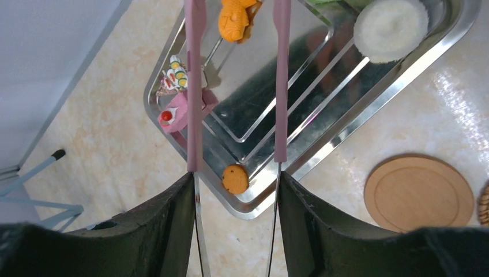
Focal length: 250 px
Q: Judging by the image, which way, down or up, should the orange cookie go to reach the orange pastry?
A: Up
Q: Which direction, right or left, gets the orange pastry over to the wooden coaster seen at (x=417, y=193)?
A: Right
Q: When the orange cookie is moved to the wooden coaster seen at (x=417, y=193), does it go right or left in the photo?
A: Right
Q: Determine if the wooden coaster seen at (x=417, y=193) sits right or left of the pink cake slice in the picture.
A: Right
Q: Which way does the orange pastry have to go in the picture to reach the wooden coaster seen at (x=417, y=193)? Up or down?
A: Down
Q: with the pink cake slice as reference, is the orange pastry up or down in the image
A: Up
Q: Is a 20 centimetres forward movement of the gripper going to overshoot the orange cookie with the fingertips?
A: Yes
